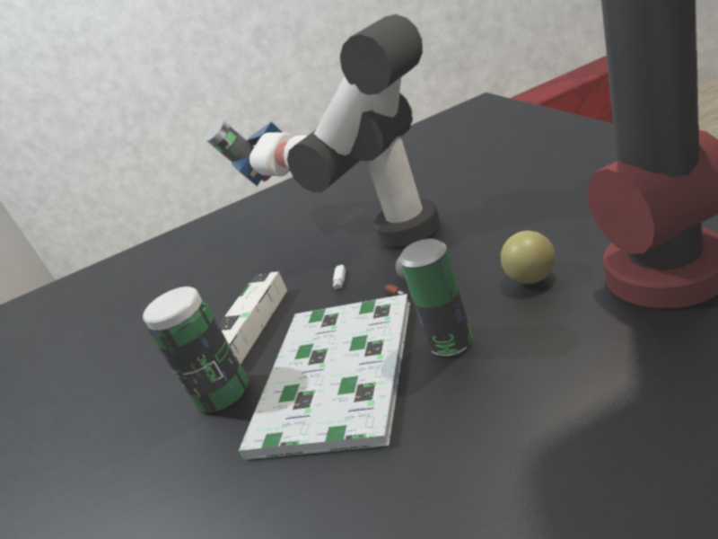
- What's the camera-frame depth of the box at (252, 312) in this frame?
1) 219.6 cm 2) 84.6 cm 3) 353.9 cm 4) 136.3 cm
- 2
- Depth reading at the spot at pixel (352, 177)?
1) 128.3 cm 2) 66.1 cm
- 1
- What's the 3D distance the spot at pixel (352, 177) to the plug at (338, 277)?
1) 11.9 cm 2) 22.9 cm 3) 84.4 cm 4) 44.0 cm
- 4
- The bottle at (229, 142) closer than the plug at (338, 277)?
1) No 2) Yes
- 1
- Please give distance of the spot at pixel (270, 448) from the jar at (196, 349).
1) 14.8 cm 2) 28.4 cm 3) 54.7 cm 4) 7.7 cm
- 1
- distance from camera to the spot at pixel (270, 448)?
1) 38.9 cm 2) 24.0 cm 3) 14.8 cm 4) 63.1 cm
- 4
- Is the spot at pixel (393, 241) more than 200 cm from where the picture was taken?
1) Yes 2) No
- 2
